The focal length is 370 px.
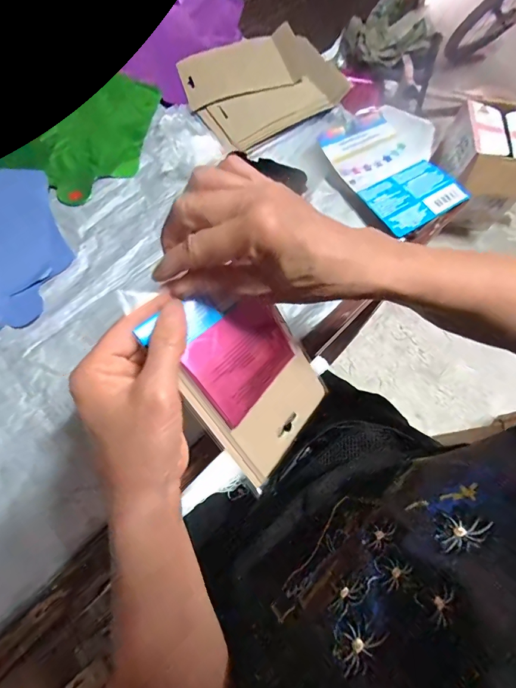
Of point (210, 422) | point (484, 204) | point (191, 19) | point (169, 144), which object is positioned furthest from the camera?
point (484, 204)

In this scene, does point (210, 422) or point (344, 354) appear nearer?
point (210, 422)

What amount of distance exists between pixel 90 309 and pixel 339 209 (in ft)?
1.100

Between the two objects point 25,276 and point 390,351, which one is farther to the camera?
point 390,351

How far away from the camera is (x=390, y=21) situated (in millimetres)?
1535

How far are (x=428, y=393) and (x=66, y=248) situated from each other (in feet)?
3.469

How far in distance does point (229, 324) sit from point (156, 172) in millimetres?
312

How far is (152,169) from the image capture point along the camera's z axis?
0.480 m

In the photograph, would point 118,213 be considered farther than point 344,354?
No

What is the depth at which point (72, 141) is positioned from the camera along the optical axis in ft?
1.710

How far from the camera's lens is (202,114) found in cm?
51.5

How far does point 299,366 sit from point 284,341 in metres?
0.029

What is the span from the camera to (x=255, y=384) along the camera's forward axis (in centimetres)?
29.4

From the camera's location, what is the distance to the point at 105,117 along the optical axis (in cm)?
53.3

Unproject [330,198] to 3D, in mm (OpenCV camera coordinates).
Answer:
(97, -193, 483)

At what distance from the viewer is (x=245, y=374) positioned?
0.287 meters

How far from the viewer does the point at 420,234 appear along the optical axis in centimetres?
44.6

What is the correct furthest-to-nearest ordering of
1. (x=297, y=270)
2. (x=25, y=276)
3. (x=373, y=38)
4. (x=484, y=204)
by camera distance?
(x=373, y=38), (x=484, y=204), (x=25, y=276), (x=297, y=270)

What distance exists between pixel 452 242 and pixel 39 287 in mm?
1291

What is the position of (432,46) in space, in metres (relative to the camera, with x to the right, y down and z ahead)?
(0.622, -1.058, 1.298)

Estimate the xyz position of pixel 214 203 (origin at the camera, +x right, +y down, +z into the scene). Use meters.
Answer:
(-0.027, -0.087, 0.225)

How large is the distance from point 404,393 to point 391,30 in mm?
1552

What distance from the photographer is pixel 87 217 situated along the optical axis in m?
0.457
